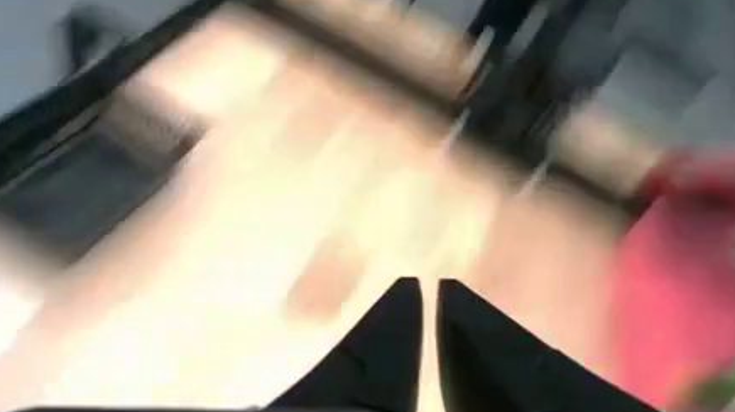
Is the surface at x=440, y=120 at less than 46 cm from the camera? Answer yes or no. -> No.
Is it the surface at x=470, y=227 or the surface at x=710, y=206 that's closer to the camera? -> surface at x=470, y=227
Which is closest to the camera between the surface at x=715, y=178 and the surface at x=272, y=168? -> surface at x=272, y=168
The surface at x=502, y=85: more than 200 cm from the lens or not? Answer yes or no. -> No.
